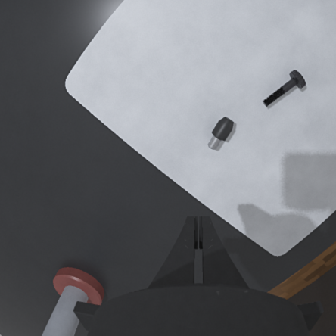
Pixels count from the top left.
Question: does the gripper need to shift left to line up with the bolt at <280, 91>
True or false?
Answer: False.

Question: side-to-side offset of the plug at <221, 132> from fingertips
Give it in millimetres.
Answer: 22 millimetres right.

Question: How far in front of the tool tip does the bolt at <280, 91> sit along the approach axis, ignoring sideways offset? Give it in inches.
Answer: About 4.2 inches.

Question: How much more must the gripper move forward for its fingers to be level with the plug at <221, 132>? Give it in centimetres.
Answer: About 10.1 centimetres.

